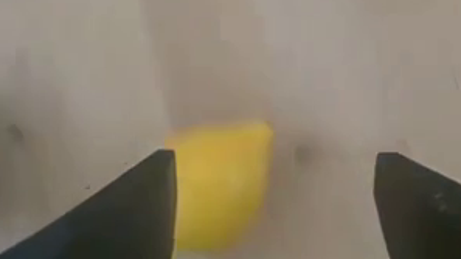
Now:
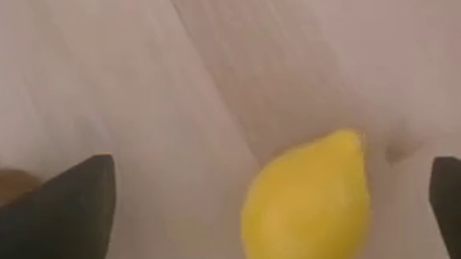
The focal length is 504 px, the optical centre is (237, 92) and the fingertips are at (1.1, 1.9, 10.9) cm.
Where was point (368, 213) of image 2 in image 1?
[262, 201]
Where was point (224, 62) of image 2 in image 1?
[168, 38]
